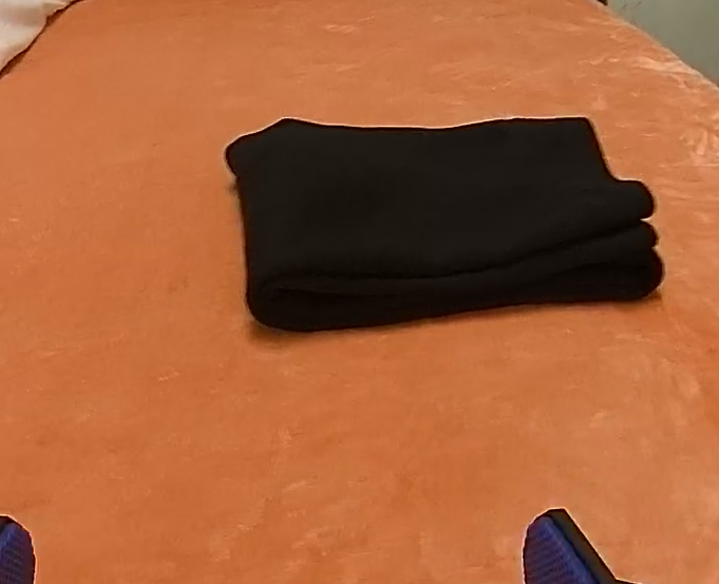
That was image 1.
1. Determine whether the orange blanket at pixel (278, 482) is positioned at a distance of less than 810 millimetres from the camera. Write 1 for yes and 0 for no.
1
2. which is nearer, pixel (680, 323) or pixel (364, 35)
pixel (680, 323)
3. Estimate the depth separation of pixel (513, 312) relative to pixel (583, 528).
151 millimetres
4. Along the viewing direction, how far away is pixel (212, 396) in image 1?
417 millimetres
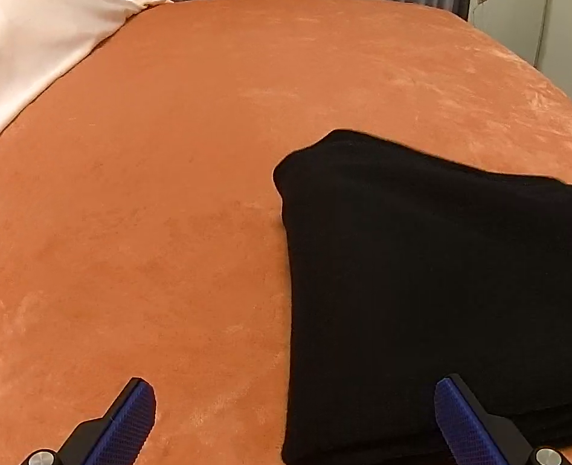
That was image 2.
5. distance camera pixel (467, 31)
964 millimetres
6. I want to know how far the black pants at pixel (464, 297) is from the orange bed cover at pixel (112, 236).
287 millimetres
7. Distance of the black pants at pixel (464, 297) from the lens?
200 millimetres
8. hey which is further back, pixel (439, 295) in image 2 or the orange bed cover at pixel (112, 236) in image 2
the orange bed cover at pixel (112, 236) in image 2
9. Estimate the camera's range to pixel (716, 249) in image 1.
559 millimetres
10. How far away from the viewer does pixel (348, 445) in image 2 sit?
144 millimetres
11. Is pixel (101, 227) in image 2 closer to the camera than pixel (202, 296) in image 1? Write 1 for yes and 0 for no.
1
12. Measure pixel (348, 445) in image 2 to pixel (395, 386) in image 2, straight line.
37 millimetres
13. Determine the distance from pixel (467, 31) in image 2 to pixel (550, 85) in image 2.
419 millimetres
